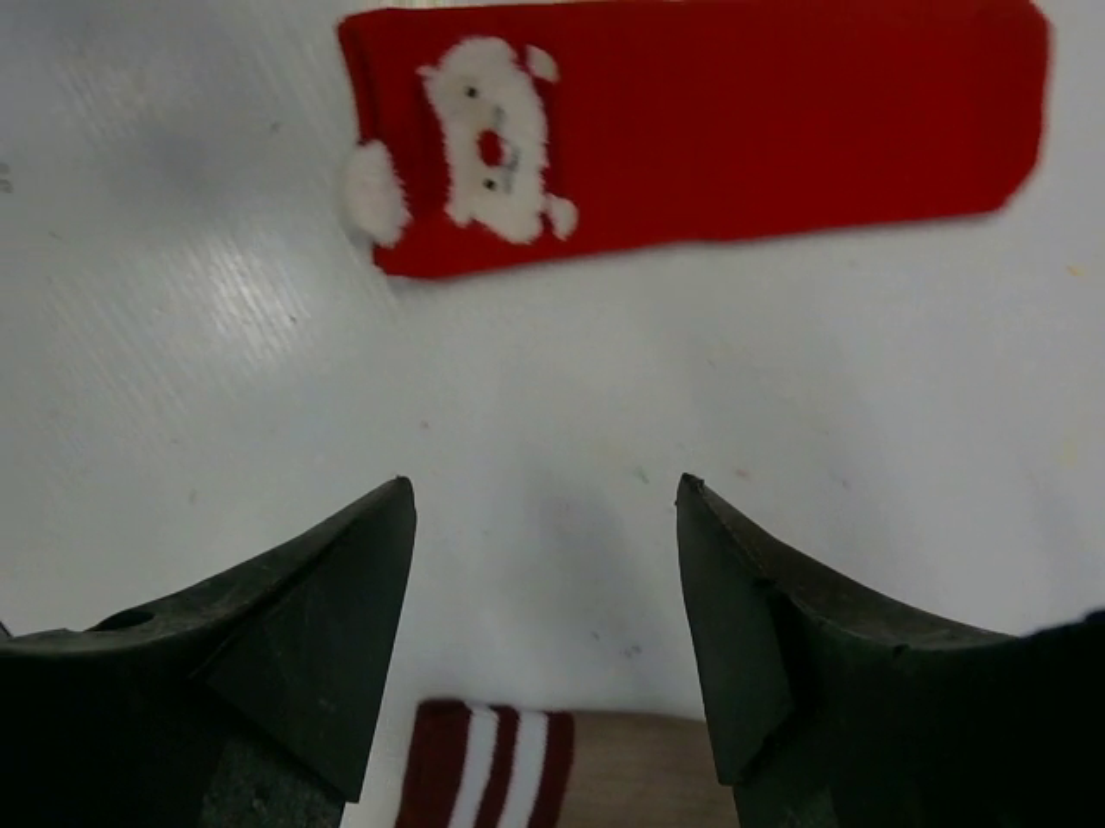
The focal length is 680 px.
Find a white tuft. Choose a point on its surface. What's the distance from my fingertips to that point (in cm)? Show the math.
Where the fingertips would meet: at (542, 495), depth: about 14.9 cm
White tuft: at (377, 211), depth: about 20.6 cm
Forward = object depth - fingertip depth = 20.6 - 14.9 = 5.7 cm
Right of the fingertips: about -5.2 cm
Down from the fingertips: about -7.9 cm
Straight-line distance = sqrt(forward^2 + right^2 + down^2) = sqrt(5.7^2 + (-5.2)^2 + (-7.9)^2) = 11.0 cm
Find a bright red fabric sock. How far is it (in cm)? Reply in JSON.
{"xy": [536, 133], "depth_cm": 21.9}
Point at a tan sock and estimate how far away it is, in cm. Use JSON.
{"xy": [486, 766], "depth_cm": 24.7}
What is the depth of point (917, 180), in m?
0.242
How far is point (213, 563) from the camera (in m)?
0.234
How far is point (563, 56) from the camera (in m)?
0.217
